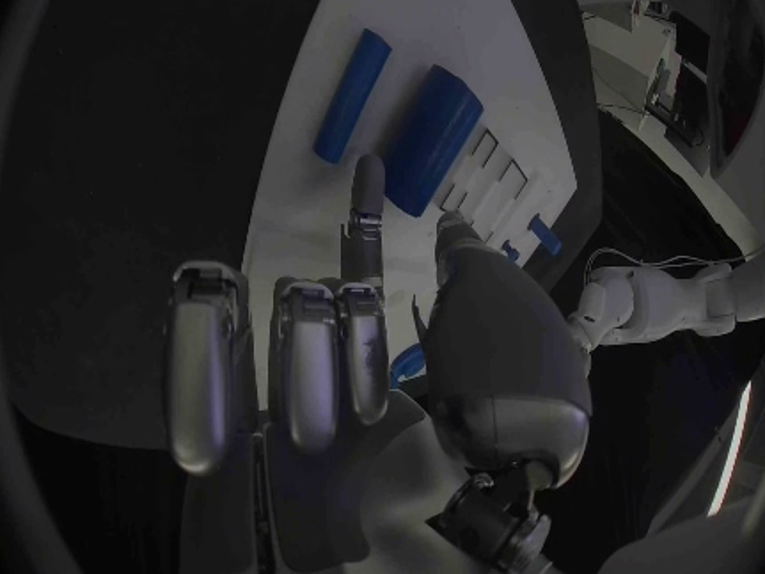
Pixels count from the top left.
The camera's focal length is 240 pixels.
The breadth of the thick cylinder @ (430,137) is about 3.1 centimeters.
